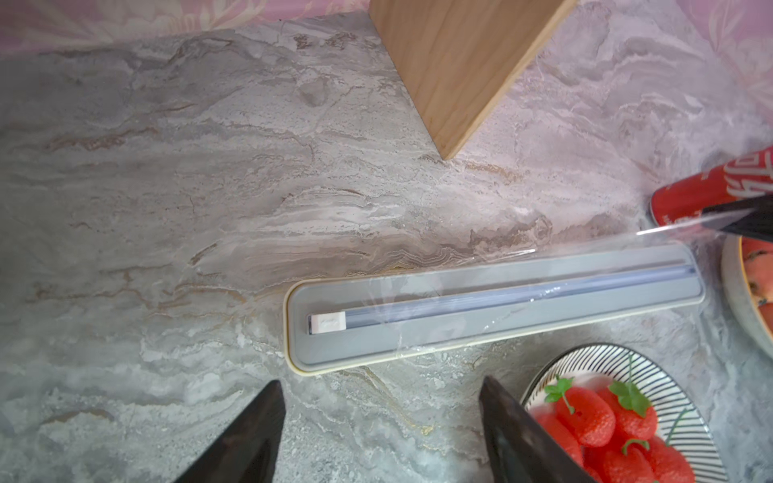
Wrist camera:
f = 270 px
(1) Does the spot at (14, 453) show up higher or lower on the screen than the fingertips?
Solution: In the frame, the spot at (14, 453) appears lower than the fingertips.
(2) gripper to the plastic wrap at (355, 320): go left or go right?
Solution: That's left.
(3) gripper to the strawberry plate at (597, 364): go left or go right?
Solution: That's right.
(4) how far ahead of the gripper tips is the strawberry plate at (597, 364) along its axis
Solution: Something like 104 millimeters.
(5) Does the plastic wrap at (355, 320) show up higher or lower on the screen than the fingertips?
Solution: In the picture, the plastic wrap at (355, 320) appears higher than the fingertips.
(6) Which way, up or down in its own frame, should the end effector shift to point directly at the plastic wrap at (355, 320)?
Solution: You'd move down.
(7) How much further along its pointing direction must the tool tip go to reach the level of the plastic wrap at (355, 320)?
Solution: About 66 millimeters, forward only.
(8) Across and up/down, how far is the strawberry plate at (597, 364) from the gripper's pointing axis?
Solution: It's 190 millimeters right and 116 millimeters down.
